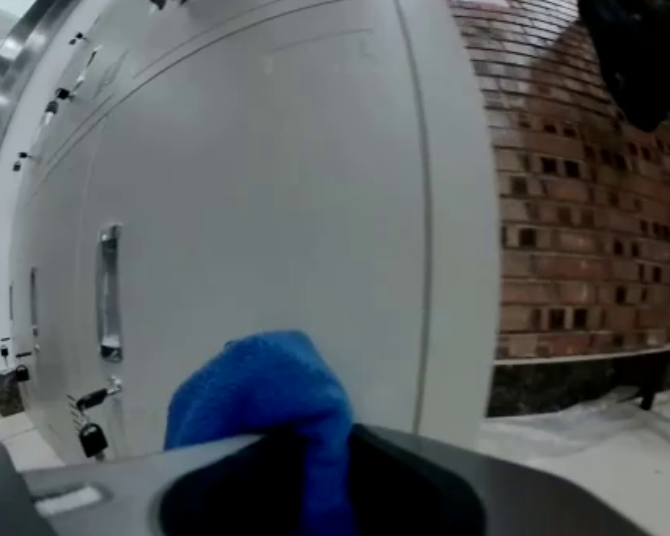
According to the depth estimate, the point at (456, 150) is 98 mm from the camera.
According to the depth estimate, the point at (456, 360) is 90 mm from the camera.
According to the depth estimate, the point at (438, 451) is 60 mm from the camera.
